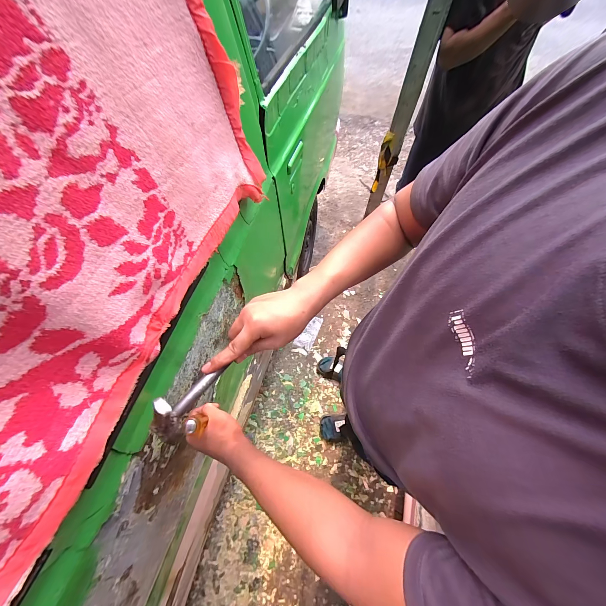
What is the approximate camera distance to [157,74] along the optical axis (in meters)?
0.282

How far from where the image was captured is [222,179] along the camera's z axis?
404 mm

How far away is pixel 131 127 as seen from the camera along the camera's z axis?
0.863 ft

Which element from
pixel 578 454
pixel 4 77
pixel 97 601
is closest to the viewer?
pixel 578 454

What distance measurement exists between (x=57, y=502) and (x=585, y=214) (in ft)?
1.500

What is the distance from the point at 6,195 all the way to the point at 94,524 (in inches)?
13.93

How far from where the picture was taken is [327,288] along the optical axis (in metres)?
0.355

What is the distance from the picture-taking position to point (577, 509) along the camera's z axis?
12.9 cm

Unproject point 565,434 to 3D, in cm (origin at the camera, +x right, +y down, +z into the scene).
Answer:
(13.9, 6.9, 13.8)

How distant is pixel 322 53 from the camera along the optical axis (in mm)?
821

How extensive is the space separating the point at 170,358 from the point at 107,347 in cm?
11.5

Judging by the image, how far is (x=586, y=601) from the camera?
12.2 centimetres

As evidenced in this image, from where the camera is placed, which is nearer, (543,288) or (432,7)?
(543,288)

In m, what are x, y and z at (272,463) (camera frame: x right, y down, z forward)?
(-0.044, 0.234, 0.379)

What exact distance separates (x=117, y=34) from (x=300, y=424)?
4.302 ft

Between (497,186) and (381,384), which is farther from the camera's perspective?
(381,384)

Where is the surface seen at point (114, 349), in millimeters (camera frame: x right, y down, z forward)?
(-199, 49, 275)

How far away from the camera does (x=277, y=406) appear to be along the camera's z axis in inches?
50.25

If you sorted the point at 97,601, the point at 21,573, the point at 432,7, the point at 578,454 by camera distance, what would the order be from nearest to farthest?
the point at 578,454 < the point at 21,573 < the point at 97,601 < the point at 432,7

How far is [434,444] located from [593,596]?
9.8 centimetres

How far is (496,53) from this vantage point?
900mm

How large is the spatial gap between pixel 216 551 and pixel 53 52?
1.444 metres

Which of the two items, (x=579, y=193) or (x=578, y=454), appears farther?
(x=579, y=193)
